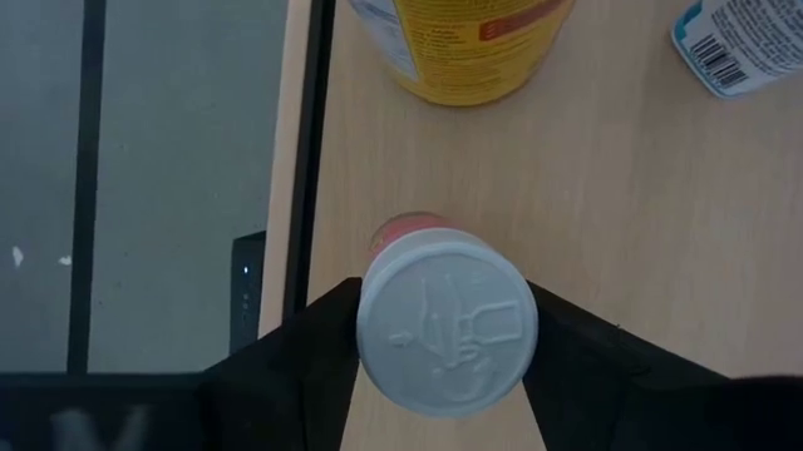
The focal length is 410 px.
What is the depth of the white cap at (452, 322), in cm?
8.5
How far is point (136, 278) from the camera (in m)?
1.179
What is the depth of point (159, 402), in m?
0.033
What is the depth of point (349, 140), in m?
0.170
